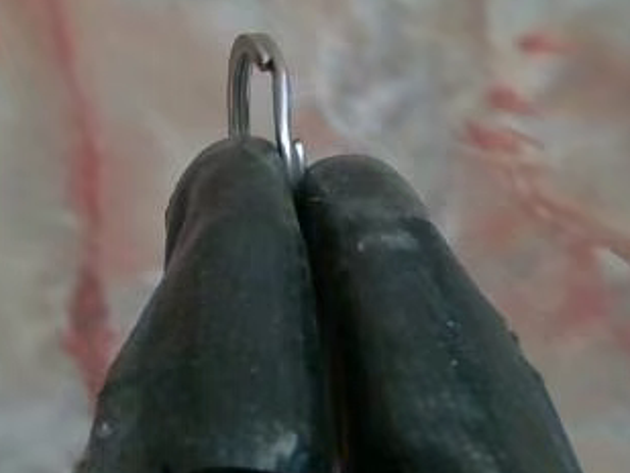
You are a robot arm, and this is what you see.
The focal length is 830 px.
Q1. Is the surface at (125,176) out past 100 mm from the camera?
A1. yep

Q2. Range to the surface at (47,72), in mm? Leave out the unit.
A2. 249

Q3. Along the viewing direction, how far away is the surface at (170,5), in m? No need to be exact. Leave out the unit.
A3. 0.24

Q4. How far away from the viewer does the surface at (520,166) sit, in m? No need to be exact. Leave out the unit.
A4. 0.32

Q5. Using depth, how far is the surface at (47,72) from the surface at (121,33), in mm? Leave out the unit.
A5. 26

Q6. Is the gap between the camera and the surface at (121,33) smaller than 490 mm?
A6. yep

